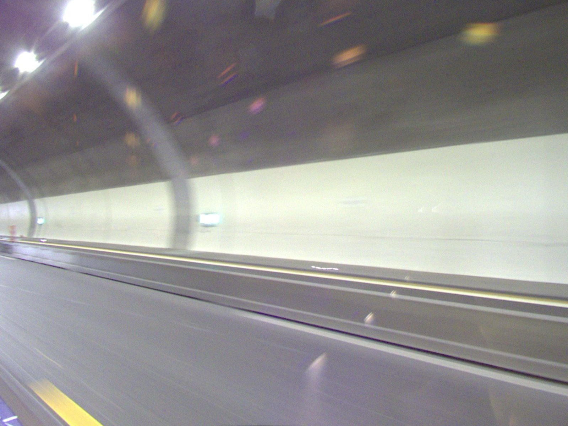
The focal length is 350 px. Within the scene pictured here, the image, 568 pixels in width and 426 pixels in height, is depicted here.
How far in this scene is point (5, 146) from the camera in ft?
74.6

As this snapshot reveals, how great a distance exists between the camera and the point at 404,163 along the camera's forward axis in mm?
9338

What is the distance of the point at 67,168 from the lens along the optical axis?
20671 mm

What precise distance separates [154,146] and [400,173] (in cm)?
1027

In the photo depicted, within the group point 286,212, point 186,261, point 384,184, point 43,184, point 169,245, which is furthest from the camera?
point 43,184

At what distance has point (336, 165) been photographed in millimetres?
10485

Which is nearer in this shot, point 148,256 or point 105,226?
point 148,256

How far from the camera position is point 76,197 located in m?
22.0

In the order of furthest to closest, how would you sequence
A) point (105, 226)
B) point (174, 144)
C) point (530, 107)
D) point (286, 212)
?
point (105, 226)
point (174, 144)
point (286, 212)
point (530, 107)

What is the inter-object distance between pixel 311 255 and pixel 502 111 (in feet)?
19.6

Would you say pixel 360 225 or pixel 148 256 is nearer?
pixel 360 225

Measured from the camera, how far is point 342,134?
10.0 m

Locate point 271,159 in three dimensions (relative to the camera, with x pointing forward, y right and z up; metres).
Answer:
(11.81, -0.42, 1.75)

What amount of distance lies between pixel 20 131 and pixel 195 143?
13.8 m

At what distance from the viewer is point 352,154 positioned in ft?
33.2

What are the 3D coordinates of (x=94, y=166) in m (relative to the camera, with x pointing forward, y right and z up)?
(18.79, -10.38, 2.49)

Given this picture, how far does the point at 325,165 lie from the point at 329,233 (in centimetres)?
197

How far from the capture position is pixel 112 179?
18395mm

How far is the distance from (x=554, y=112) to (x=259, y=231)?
8495mm

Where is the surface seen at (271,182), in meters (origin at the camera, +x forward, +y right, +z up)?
(12.09, -0.43, 1.01)

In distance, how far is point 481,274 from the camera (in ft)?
26.6

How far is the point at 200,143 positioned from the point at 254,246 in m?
4.34

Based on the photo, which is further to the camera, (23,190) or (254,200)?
(23,190)
